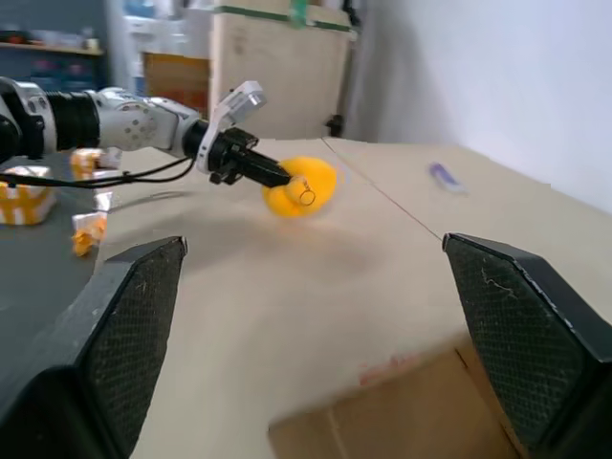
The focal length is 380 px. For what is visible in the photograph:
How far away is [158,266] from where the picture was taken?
0.084 metres

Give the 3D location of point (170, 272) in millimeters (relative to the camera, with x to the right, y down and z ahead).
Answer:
(-32, 11, 93)

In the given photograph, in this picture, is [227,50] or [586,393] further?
[227,50]

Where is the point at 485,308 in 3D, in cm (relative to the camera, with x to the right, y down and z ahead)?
(4.0, 1.7, 8.1)

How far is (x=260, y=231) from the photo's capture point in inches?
17.56

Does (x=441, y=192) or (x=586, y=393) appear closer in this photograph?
(x=586, y=393)

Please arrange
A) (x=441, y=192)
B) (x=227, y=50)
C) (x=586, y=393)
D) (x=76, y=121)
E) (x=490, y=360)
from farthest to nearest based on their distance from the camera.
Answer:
(x=227, y=50) > (x=441, y=192) > (x=76, y=121) > (x=490, y=360) > (x=586, y=393)

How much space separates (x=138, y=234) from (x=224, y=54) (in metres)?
0.690

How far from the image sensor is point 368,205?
21.85 inches

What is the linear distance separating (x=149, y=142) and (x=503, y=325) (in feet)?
1.358

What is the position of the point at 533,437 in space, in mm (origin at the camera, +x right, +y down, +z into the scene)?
(41, 37, 66)

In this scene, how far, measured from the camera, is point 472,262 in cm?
8.8

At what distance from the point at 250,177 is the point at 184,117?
102 millimetres

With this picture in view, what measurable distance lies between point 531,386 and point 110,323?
74 mm

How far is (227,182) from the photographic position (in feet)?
1.419

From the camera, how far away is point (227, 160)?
413 millimetres

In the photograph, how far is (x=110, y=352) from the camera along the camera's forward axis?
0.060 m

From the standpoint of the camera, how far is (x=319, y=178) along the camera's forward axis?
1.397ft

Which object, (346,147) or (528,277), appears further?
(346,147)

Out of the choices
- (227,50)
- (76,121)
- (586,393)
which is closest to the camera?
(586,393)

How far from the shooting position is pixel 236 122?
42.2 centimetres

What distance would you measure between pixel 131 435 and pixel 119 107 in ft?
1.254

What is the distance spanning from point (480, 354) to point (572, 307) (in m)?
0.026
